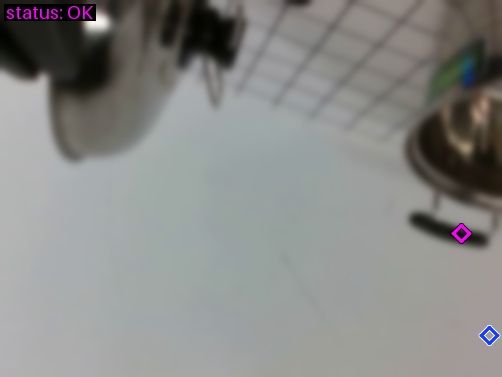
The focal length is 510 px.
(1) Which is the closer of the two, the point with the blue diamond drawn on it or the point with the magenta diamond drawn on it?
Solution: The point with the magenta diamond drawn on it
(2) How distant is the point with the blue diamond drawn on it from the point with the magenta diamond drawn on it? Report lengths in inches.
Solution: 7.5 inches
